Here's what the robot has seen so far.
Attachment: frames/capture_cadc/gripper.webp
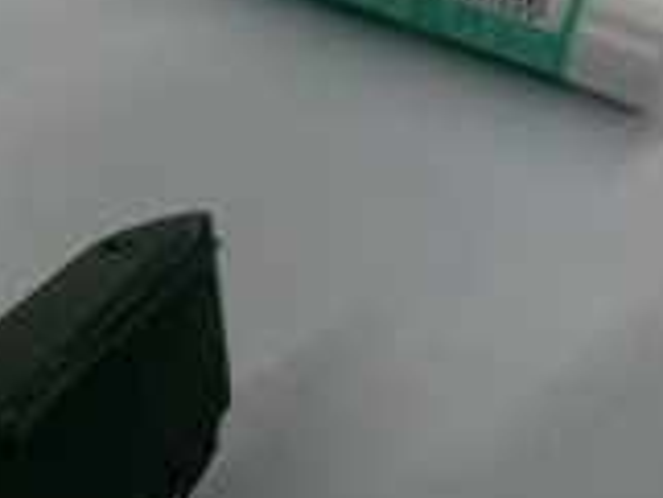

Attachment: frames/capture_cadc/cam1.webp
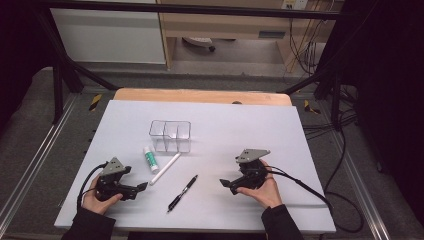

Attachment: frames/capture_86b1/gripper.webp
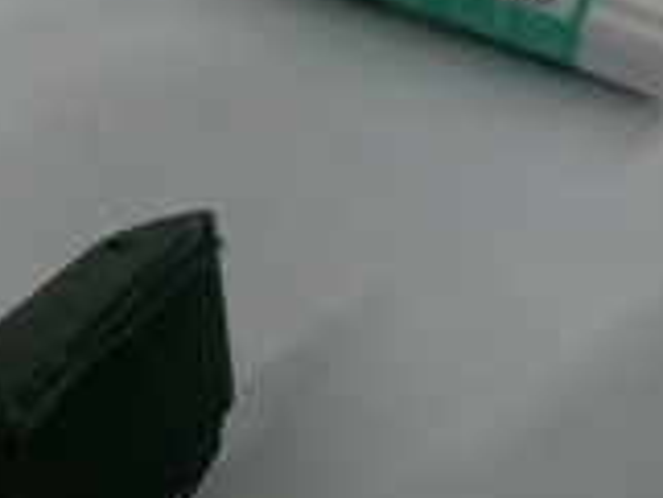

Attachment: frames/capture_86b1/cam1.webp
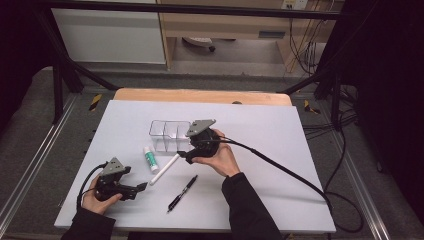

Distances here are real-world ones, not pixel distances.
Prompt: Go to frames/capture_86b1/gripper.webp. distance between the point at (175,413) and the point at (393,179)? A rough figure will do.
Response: Going straight from the point at (175,413) to the point at (393,179) covers 6 cm.

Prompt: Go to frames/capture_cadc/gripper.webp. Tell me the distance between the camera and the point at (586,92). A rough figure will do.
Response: The point at (586,92) has a depth from the camera of 14 cm.

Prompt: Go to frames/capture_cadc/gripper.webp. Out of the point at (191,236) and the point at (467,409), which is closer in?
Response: Comparing the point at (191,236) and the point at (467,409), the smaller distance from the camera belongs to the point at (191,236).

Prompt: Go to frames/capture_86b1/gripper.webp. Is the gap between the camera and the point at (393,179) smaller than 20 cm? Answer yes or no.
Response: Yes

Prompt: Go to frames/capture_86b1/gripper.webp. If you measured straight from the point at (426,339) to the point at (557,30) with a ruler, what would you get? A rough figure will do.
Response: From the point at (426,339) to the point at (557,30) it is 5 cm.

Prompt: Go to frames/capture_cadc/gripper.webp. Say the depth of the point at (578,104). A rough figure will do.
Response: From the lens, the point at (578,104) is about 14 cm away.

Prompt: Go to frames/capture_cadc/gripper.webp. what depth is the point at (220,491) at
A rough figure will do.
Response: Measured from the camera, the point at (220,491) is 11 cm away.

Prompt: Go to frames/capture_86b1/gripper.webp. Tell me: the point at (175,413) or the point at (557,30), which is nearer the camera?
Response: Out of the point at (175,413) and the point at (557,30), closest to the camera is the point at (175,413).

